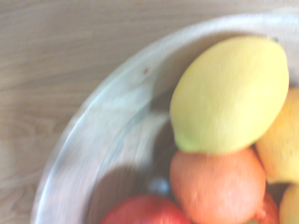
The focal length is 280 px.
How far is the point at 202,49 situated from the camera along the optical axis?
0.21 m

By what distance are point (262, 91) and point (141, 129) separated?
10.3 cm

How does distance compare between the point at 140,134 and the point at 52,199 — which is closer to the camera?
the point at 52,199

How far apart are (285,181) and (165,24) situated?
0.20 metres

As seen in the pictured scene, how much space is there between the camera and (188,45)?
19.8cm

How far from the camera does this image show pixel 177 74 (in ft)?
0.70

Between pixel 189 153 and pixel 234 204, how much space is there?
0.05 meters

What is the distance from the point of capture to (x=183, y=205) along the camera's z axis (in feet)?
0.69

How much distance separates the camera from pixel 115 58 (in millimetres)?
312

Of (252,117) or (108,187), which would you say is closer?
(252,117)

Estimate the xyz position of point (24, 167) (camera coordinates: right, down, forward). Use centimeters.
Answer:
(-13.4, 6.3, 30.5)

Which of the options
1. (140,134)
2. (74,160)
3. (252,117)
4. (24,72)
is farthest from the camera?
(24,72)

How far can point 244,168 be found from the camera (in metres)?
0.20

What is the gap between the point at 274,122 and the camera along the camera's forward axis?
201mm

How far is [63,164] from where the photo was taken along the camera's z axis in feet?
0.64

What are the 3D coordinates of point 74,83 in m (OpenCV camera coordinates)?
(-0.083, -0.029, 0.311)

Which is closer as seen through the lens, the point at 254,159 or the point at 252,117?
the point at 252,117

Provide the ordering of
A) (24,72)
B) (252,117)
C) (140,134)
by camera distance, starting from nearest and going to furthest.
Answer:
(252,117) < (140,134) < (24,72)

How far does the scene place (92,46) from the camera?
31.4 centimetres

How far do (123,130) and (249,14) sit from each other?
19.9 cm

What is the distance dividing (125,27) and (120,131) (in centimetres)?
14.2

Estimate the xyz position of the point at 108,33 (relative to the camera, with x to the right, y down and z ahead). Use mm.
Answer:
(-46, -84, 314)

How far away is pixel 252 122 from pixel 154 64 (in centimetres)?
7.5
